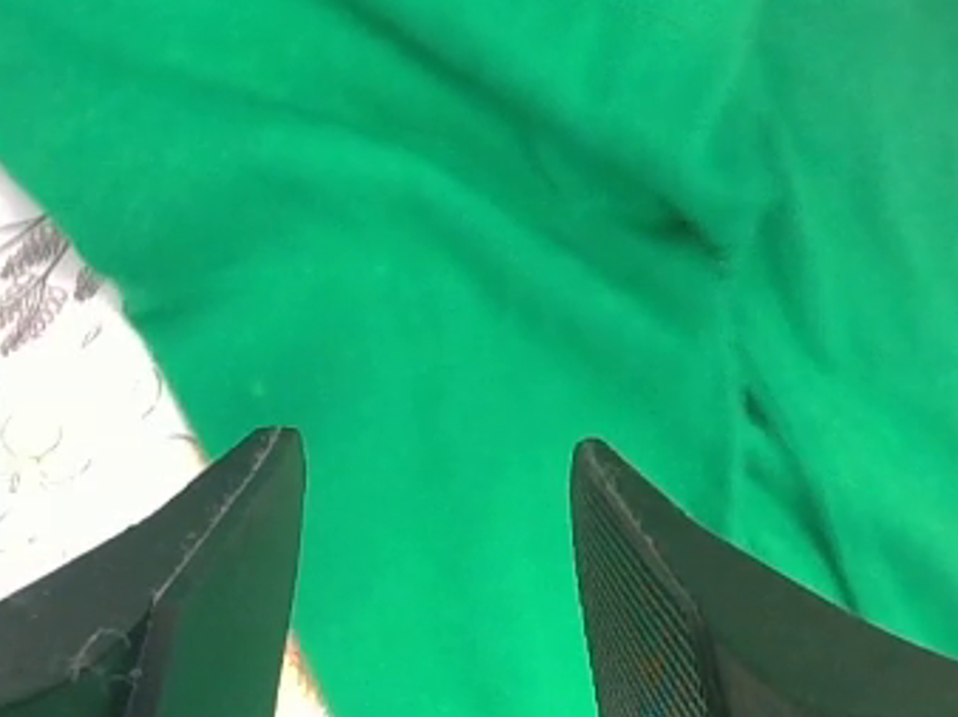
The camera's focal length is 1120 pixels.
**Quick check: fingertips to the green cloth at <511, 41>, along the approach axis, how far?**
Close to 3.9 in.

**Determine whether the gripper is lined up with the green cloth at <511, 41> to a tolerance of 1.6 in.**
Yes.

